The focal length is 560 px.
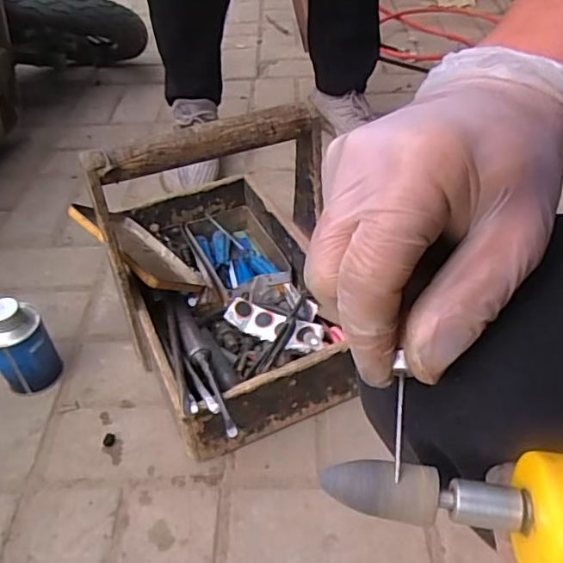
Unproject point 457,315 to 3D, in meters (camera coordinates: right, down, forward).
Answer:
(0.057, 0.011, 0.180)

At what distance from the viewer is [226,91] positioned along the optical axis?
120.4 cm

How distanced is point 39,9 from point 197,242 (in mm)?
586

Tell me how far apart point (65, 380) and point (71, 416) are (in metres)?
0.05

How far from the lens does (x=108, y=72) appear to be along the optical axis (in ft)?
4.19

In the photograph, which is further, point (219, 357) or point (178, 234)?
point (178, 234)

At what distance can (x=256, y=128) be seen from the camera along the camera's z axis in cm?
55.0

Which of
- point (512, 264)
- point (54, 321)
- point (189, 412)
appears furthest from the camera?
point (54, 321)

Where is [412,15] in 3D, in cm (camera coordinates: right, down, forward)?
(34.5, -69.8, 146.6)

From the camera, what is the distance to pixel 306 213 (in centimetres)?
65.9

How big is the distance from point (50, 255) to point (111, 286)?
0.14 metres

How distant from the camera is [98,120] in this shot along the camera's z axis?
3.729 feet

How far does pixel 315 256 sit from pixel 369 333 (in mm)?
33

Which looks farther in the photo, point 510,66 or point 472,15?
point 472,15

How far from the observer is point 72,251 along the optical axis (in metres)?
0.84

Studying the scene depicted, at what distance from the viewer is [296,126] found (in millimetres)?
565

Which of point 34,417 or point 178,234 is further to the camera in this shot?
point 178,234

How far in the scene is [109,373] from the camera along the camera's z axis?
67.6 cm

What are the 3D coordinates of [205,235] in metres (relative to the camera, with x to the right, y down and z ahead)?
(-0.112, -0.068, 0.819)

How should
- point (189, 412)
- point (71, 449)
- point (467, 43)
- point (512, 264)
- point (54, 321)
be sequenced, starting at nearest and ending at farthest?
point (512, 264) < point (189, 412) < point (71, 449) < point (54, 321) < point (467, 43)

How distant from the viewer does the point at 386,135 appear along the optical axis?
17.9 cm

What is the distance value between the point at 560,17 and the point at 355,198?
0.386ft

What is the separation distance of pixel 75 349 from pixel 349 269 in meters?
0.61
